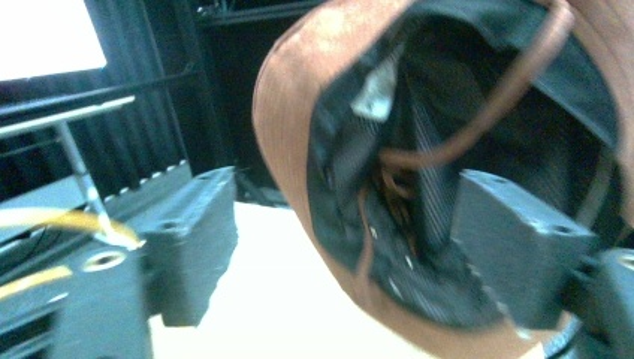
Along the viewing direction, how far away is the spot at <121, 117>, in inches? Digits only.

83

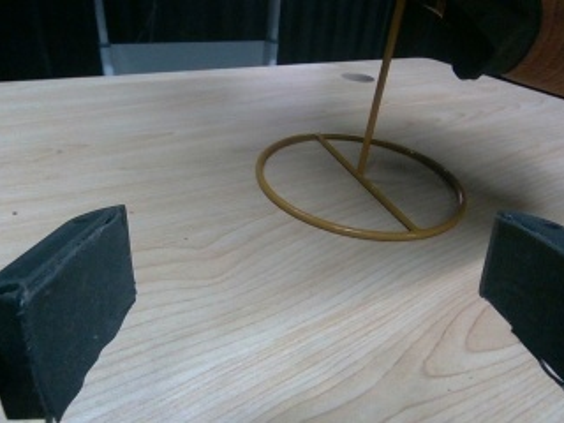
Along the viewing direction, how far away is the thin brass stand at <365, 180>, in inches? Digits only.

12

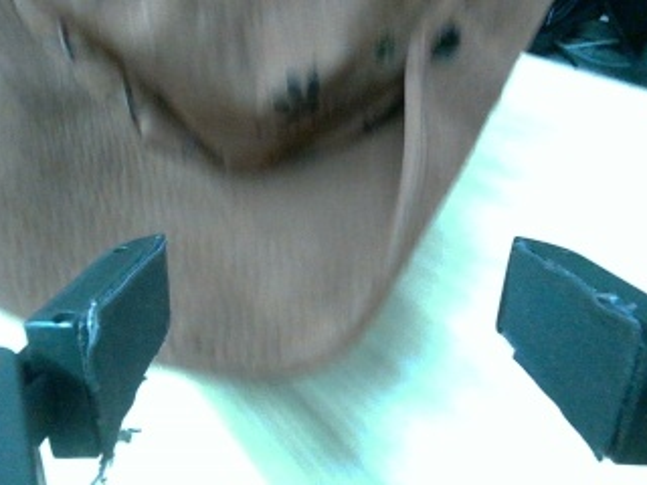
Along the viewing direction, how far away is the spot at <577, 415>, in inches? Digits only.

3

